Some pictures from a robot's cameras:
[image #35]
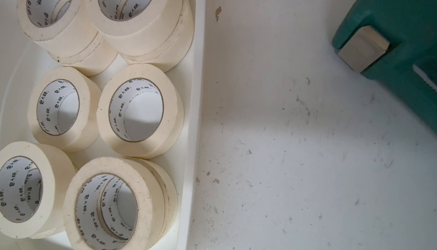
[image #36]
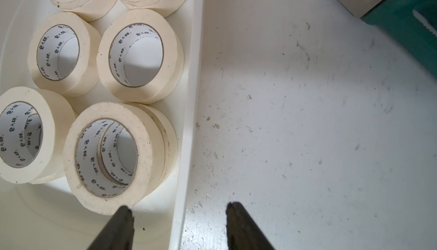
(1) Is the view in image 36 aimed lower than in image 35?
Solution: yes
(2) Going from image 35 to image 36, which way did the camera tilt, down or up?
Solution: down
